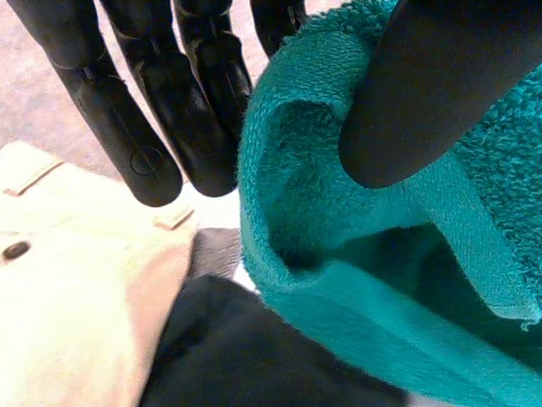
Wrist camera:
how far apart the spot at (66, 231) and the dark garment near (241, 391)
Close to 15.5 centimeters.
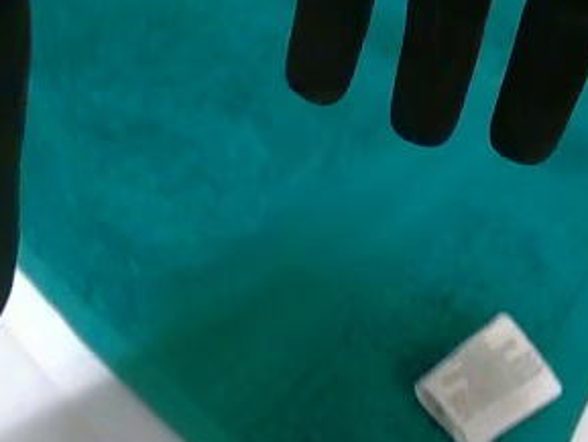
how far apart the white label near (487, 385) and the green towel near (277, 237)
Close to 7.0 centimeters.
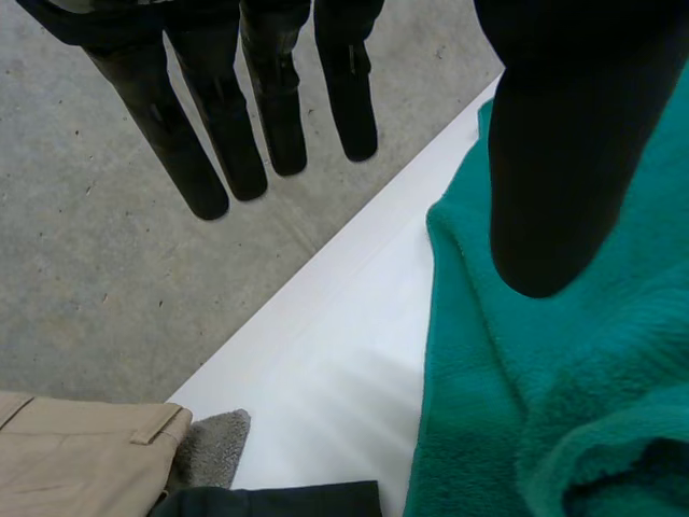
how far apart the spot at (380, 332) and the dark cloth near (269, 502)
Close to 15.4 centimeters.
